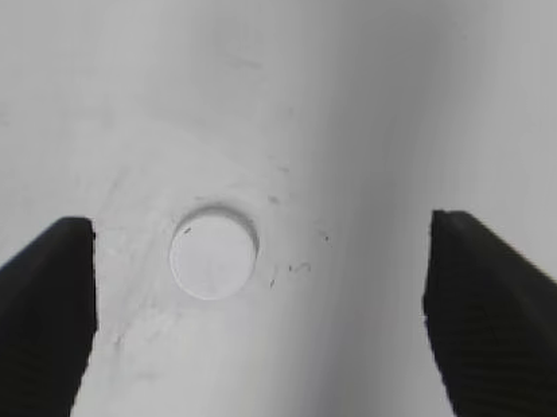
estimated width of the cap = 4.0 centimetres
the cap distance to camera = 30.3 centimetres
